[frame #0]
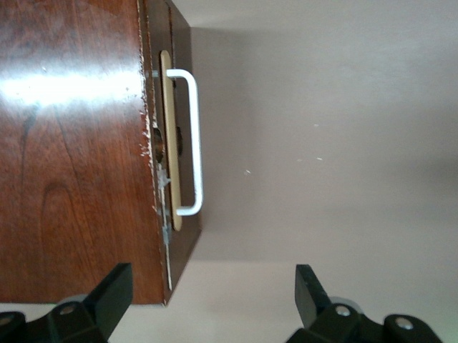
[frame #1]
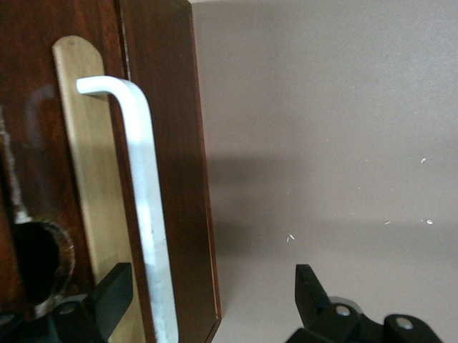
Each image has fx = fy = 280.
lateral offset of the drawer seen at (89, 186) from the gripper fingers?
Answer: Left: 2.4 inches
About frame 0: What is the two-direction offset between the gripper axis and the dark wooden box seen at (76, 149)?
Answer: Left: 5.6 inches; up: 3.0 inches
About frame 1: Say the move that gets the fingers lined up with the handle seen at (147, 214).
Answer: Left: 1.2 inches; up: 1.8 inches
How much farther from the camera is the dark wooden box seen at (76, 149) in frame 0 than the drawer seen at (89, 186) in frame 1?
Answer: 5.0 inches
